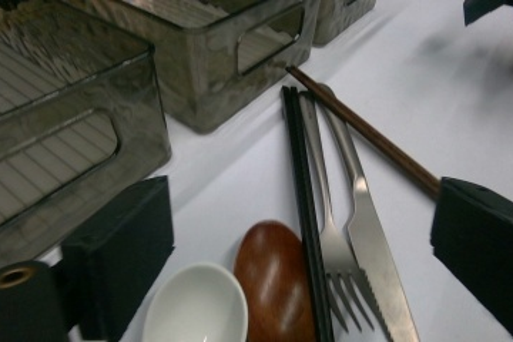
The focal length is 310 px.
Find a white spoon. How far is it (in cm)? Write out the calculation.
Position in the image: (195, 308)
Edge pixels: (150, 302), (245, 302)
Span in the image = 245 - 150 = 95 px
Actual span ≈ 4.1 cm
Distance from the camera = focal length · actual span / span in the image = 310 · 4.1 / 95 = 13.4 cm
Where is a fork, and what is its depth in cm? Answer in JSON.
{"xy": [329, 235], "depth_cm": 17.8}
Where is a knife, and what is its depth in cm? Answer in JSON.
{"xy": [372, 247], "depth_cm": 17.6}
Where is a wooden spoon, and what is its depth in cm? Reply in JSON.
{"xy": [277, 285], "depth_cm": 14.4}
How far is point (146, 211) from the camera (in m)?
0.077
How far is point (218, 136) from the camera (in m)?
0.226
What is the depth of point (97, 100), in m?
0.136
